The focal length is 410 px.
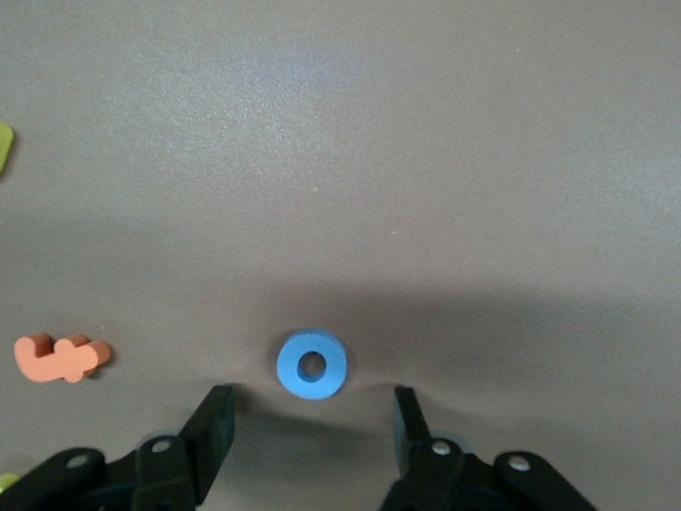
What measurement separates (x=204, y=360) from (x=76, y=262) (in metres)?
0.062

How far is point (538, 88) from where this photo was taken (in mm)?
144

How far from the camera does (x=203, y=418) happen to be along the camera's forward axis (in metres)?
0.130

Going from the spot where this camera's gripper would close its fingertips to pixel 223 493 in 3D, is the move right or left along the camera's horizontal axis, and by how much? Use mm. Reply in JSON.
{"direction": "left", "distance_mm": 37}

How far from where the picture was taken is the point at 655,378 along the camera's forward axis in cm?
15.1

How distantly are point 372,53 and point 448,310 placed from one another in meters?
0.096

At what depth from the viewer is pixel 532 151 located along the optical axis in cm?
14.6

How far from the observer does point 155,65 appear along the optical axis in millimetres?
148

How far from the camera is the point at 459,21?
14.3cm

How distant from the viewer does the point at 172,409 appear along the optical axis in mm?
160

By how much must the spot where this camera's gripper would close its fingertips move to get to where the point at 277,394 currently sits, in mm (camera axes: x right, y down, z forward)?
(-15, -7, -6)

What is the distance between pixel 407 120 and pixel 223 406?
12.1cm

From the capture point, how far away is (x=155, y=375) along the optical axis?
0.521ft

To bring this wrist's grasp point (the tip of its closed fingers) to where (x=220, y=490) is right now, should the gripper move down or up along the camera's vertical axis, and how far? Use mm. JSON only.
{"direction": "down", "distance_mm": 33}

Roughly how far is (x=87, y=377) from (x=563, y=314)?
0.183 m

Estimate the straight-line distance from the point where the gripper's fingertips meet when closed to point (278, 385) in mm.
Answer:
19

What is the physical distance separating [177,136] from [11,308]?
0.094m

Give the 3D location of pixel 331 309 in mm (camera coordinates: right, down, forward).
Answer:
(-4, 19, 154)

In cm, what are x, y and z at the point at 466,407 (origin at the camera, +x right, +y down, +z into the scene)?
(4.7, 5.7, 15.5)

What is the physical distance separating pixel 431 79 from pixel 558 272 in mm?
83

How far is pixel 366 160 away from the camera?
149 millimetres

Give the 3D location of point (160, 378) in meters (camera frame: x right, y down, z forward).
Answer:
(-0.071, 0.047, 0.159)
